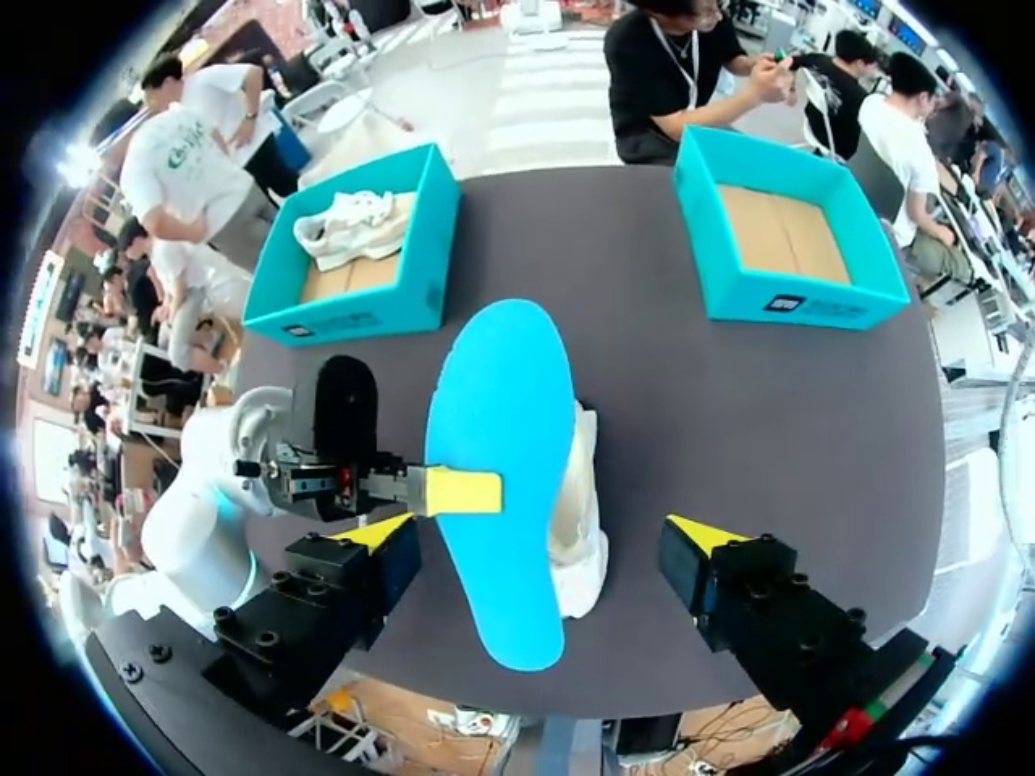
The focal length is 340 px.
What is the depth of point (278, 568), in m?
0.48
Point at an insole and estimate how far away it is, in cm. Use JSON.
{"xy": [503, 469], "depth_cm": 18.3}
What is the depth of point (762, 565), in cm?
6.0
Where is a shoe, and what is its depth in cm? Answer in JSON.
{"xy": [578, 518], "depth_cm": 33.8}
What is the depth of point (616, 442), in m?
0.45
